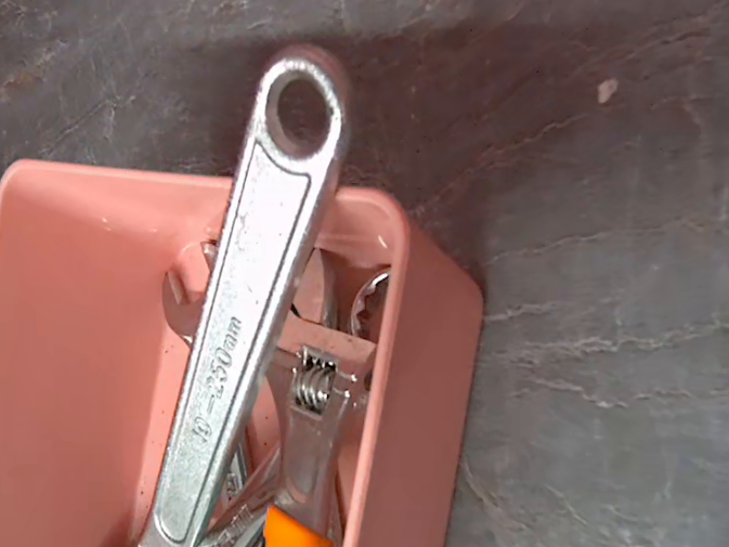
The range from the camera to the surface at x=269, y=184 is 18.4 centimeters.
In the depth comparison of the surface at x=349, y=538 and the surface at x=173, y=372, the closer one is the surface at x=349, y=538.
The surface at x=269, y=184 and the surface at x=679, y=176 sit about 12.7 centimeters from each other.
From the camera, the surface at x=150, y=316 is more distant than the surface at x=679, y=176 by 8.0 centimeters.
